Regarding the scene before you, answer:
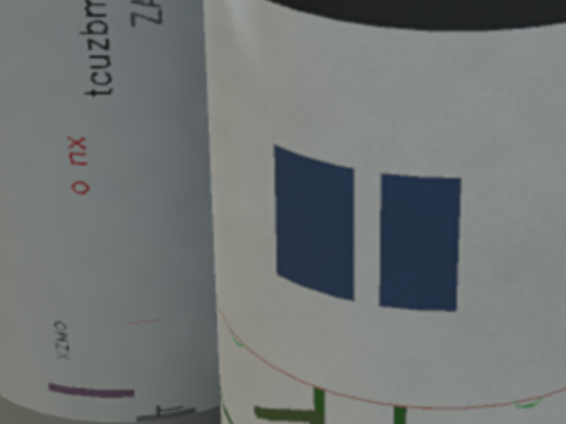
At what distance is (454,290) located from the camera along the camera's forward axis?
26.2 centimetres

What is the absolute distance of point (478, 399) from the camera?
0.27 meters

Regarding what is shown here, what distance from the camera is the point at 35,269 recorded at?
336 millimetres

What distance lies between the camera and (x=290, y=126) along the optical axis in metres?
0.26

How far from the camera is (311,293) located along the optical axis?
0.886 ft

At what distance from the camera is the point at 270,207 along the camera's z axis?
0.882 feet

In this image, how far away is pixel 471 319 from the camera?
264mm

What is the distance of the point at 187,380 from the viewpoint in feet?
1.14
